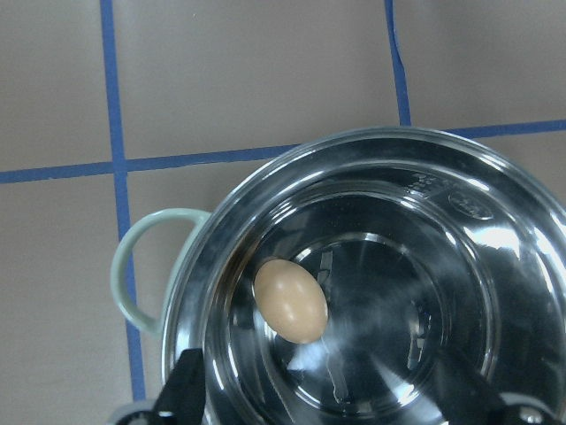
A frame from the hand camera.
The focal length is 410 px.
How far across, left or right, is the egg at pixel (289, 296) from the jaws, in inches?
It comes to 0.4in left.

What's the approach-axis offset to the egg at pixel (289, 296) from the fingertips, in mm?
About 114mm.

